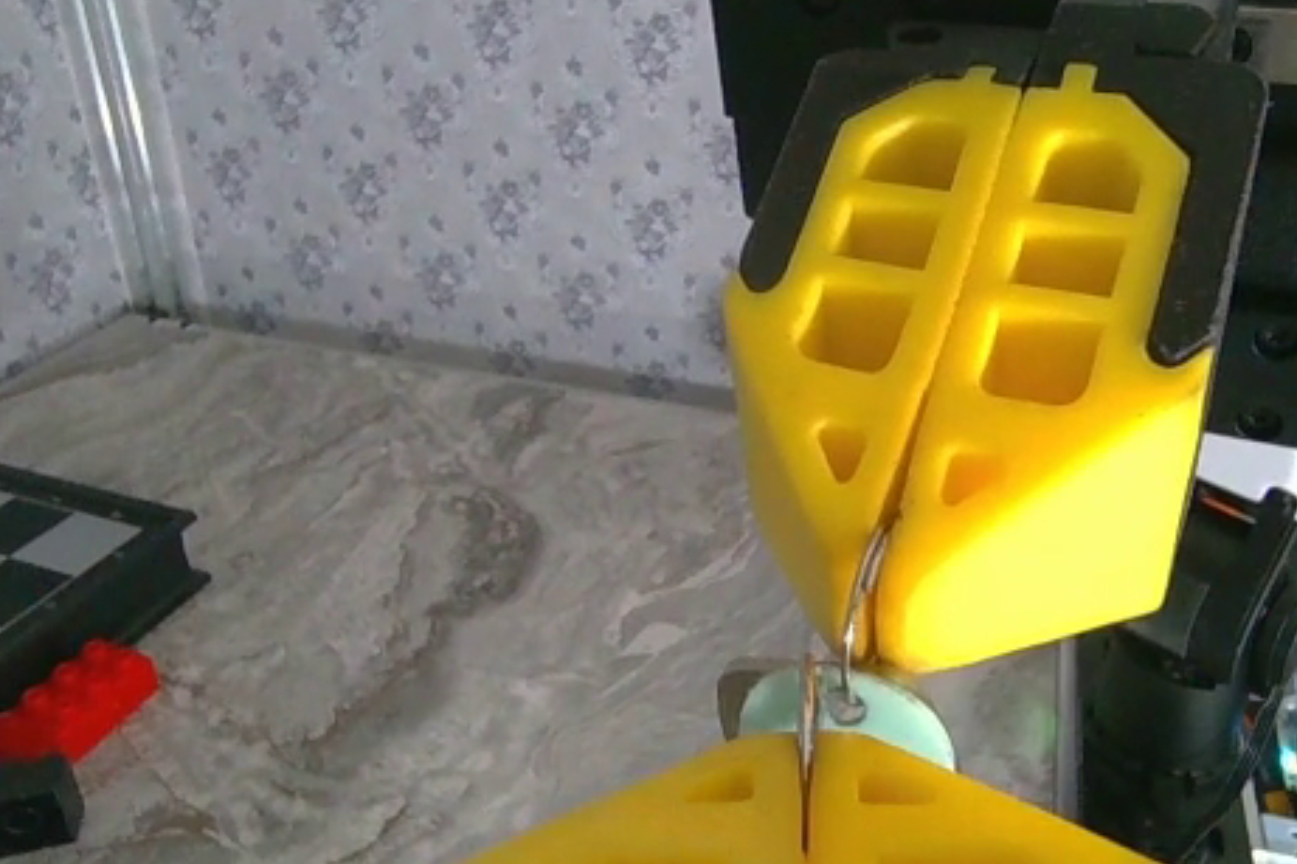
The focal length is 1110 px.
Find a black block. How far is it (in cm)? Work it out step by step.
Pixel: (23, 806)
Edge pixels: (14, 764), (34, 849)
Size in pixels = √((34 - 14)² + (849 - 764)²) = 87 px
Actual size ≈ 3.5 cm
Distance = focal length × actual size / size in pixels = 1110 × 3.5 / 87 = 44.7 cm
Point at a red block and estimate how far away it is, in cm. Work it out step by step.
Pixel: (105, 682)
Edge pixels: (46, 682), (95, 744)
Size in pixels = √((95 - 46)² + (744 - 682)²) = 79 px
Actual size ≈ 3.5 cm
Distance = focal length × actual size / size in pixels = 1110 × 3.5 / 79 = 49.2 cm
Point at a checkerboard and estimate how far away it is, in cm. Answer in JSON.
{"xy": [4, 567], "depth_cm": 51.8}
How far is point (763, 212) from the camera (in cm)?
12.4
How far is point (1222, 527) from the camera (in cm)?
42.7
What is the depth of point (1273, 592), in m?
0.423
